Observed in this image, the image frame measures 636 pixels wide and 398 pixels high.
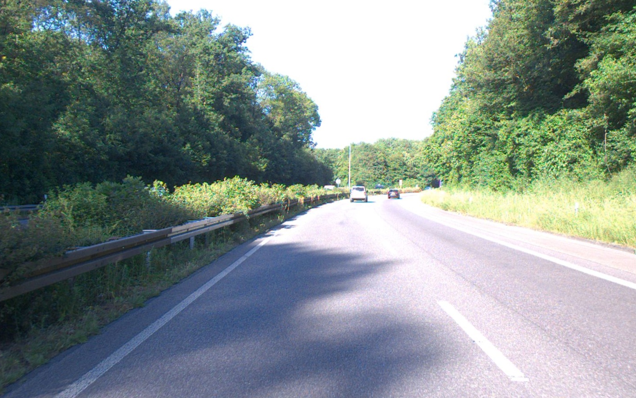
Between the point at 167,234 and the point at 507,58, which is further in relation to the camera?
the point at 507,58

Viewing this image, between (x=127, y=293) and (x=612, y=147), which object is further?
(x=612, y=147)

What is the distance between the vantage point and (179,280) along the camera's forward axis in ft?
38.8

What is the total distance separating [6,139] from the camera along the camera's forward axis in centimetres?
4130

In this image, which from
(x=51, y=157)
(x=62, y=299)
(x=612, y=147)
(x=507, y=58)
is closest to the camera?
(x=62, y=299)

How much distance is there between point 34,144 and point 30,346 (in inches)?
1750

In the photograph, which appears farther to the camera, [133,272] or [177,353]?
[133,272]

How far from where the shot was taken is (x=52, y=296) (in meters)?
7.91

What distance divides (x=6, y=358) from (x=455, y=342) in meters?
4.17

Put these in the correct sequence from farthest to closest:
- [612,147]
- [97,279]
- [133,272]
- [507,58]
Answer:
[507,58]
[612,147]
[133,272]
[97,279]

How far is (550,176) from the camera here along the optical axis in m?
40.7

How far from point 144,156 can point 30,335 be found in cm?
6380

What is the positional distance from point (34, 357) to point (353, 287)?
579 centimetres

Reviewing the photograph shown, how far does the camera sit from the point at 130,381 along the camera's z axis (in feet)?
19.0

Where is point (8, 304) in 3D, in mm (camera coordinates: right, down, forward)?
(-3185, 1030, 7555)

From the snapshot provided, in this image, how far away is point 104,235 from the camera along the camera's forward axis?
11.3m

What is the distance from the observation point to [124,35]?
80.3m

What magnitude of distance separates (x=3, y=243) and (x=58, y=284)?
2335 mm

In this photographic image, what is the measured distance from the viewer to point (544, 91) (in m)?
46.2

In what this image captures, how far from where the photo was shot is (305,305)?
954 cm

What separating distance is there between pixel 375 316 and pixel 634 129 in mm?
23834

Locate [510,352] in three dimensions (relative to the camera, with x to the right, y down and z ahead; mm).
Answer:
(1838, 1392, 6811)

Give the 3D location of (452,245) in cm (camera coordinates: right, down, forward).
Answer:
(377, 123, 2012)
